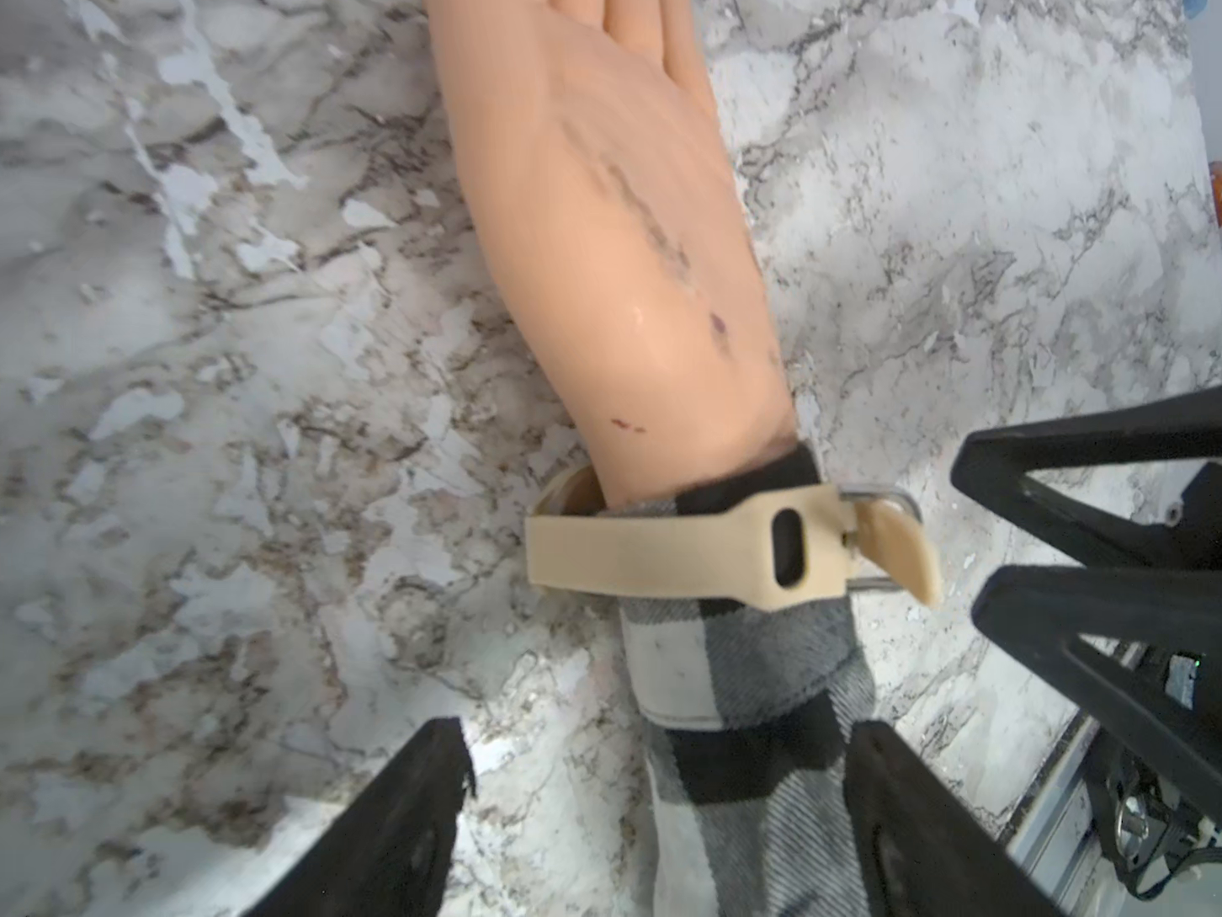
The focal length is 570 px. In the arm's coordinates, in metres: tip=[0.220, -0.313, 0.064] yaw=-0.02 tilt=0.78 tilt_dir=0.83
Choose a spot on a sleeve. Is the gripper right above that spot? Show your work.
Sleeve: at (753, 667)
Going straight down, the gripper lands at: (537, 660)
Gap right in the picture ≈ 0.023 m
Gap up in the picture ≈ 0.008 m
Picture right, in the arm's axes = (cos(yaw), sin(yaw)) = (cos(-0.02), sin(-0.02)) = (1.000, -0.020)
Picture up, in the arm's axes = (-sin(yaw), cos(yaw)) = (0.020, 1.000)
Move = gap right × picture right + gap up × picture up = 0.023 × (1.000, -0.020) + 0.008 × (0.020, 1.000) = (0.023, 0.008) m
Goal = tip + move = (0.220, -0.313) + (0.023, 0.008) = (0.243, -0.305) m
Distance to move = √(0.023² + 0.008²) = 0.024 m
Lined up (within 0.02 m)? 0.024 ≥ 0.02, so no
